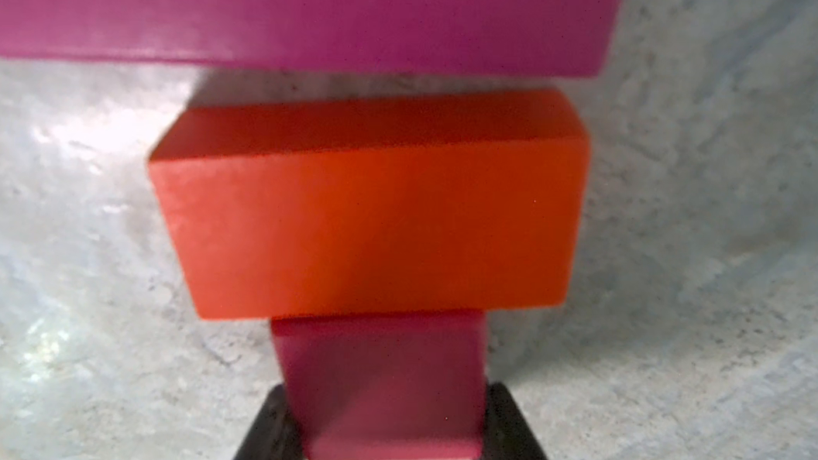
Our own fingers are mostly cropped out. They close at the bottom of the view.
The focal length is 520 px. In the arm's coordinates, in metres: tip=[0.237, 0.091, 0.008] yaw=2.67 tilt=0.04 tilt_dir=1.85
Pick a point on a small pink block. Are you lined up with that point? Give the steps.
Small pink block: pixel (379, 372)
Where the gripper would land: (384, 453)
Gap right in the picture ≈ -0.001 m
Gap up in the picture ≈ 0.025 m
Picture right, in the arm's axes = (cos(yaw), sin(yaw)) = (cos(2.67), sin(2.67)) = (-0.891, 0.454)
Picture up, in the arm's axes = (-sin(yaw), cos(yaw)) = (-0.454, -0.891)
Move = gap right · picture right + gap up · picture up = -0.001 · (-0.891, 0.454) + 0.025 · (-0.454, -0.891) = (-0.010, -0.023) m
Goal = tip + move = (0.237, 0.091) + (-0.010, -0.023) = (0.227, 0.068) m
Distance to move = √((-0.010)² + (-0.023)²) = 0.025 m
Lined up (within 0.02 m)? 0.025 ≥ 0.02, so no
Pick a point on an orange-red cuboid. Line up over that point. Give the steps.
Orange-red cuboid: pixel (373, 217)
Where the gripper would land: (384, 453)
Gap right in the picture ≈ -0.002 m
Gap up in the picture ≈ 0.052 m
Picture right, in the arm's axes = (cos(yaw), sin(yaw)) = (cos(2.67), sin(2.67)) = (-0.891, 0.454)
Picture up, in the arm's axes = (-sin(yaw), cos(yaw)) = (-0.454, -0.891)
Move = gap right · picture right + gap up · picture up = -0.002 · (-0.891, 0.454) + 0.052 · (-0.454, -0.891) = (-0.022, -0.047) m
Goal = tip + move = (0.237, 0.091) + (-0.022, -0.047) = (0.215, 0.044) m
Distance to move = √((-0.022)² + (-0.047)²) = 0.052 m
Lined up before the move (within 0.02 m)? 0.052 ≥ 0.02, so no
